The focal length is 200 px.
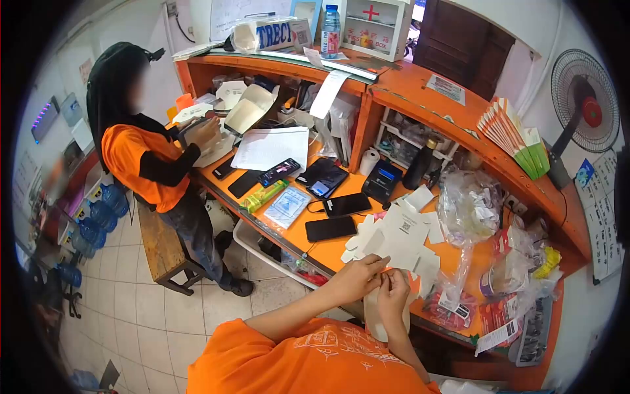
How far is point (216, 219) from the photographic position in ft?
4.845

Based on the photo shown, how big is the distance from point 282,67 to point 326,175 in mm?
438

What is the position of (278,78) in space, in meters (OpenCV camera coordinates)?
(-0.234, -0.641, 0.932)

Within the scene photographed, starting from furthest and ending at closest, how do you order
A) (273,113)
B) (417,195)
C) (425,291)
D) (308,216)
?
(273,113) → (417,195) → (308,216) → (425,291)

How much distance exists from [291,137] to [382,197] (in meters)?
0.442

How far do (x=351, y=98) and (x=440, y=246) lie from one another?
63.9 cm

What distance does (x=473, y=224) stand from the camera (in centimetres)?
52.7

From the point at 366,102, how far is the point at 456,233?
21.18 inches

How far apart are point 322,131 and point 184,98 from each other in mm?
964

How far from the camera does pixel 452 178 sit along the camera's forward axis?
631 mm

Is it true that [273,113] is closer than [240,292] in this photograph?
Yes

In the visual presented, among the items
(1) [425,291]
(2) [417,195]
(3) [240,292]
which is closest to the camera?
(1) [425,291]

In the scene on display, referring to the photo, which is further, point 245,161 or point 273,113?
point 273,113

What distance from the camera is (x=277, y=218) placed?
655 millimetres

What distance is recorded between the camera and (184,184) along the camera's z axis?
2.229 ft

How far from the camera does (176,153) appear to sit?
0.653 m

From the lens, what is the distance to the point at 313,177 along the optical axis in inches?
30.28

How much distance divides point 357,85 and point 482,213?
1.839 ft

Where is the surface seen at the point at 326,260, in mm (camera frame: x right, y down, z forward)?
(12, 188, 589)

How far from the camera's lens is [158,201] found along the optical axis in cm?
59.7

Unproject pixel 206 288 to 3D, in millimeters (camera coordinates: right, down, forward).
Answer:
(-870, 681, 1224)

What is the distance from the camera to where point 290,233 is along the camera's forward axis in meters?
0.631
